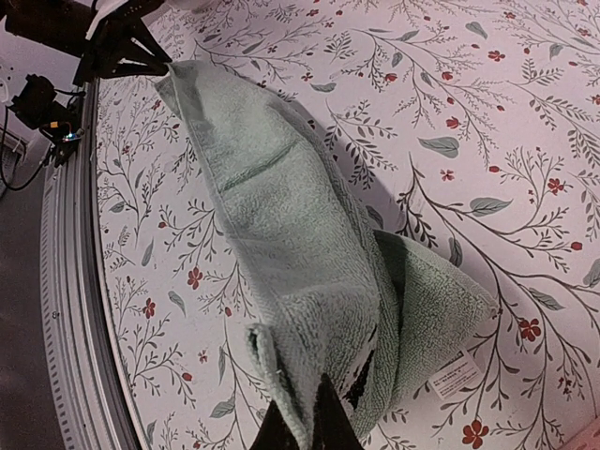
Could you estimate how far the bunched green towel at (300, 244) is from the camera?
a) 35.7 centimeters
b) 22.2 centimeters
b) 22.2 centimeters
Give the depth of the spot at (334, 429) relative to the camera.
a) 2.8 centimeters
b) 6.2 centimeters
b) 6.2 centimeters
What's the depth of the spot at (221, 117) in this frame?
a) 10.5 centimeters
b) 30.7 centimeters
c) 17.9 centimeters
b) 30.7 centimeters
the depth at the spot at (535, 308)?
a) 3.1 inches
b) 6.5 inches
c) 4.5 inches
b) 6.5 inches
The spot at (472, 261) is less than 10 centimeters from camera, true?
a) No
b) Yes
a) No
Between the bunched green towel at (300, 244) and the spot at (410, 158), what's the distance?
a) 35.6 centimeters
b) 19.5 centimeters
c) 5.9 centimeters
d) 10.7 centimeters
d) 10.7 centimeters
